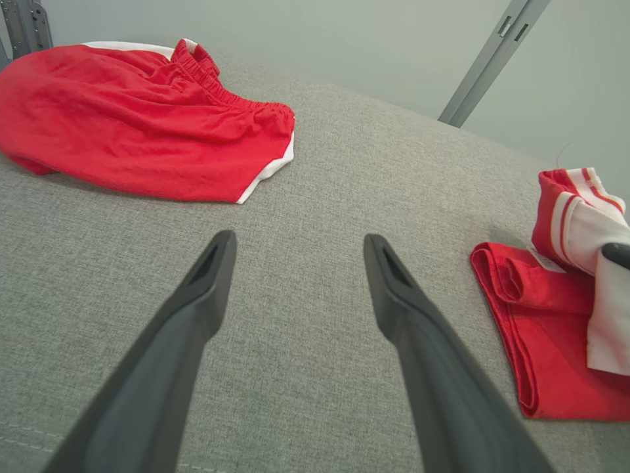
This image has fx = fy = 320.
From the camera's point of view, is the garment at pixel (526, 315) or the spot at (6, 397) farther away? Answer in a sentence. Answer: I'd go with the garment at pixel (526, 315).
From the camera's point of view, is the spot at (432, 203) or the spot at (397, 97) farther away? Answer in a sentence. Answer: I'd go with the spot at (397, 97).
From the camera's point of view, is the spot at (47, 119) or the spot at (137, 312) farther away? Answer in a sentence. Answer: I'd go with the spot at (47, 119).
From the camera's point of view, is the spot at (249, 171) or the spot at (370, 197) farther away? Answer in a sentence. Answer: I'd go with the spot at (370, 197).
Q: distance between the spot at (370, 197) and the garment at pixel (526, 315)? Tell me briefly. Answer: Close to 0.141m.
